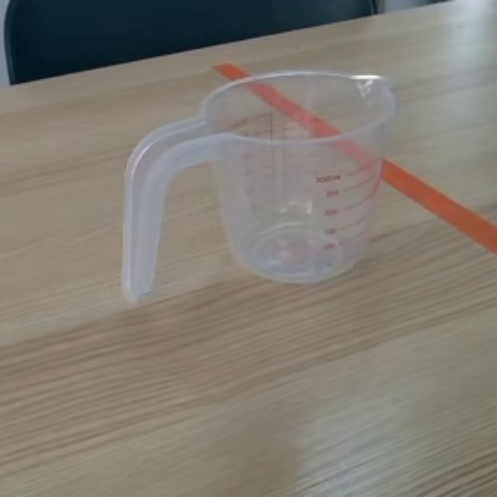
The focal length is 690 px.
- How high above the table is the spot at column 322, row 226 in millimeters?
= 41
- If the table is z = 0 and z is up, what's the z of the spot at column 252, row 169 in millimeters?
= 74
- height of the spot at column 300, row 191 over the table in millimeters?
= 63
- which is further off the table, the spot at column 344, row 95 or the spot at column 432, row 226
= spot at column 344, row 95
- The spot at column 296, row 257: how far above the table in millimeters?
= 19
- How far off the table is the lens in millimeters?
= 217
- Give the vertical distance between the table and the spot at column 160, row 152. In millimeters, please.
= 76
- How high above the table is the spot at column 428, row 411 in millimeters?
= 0
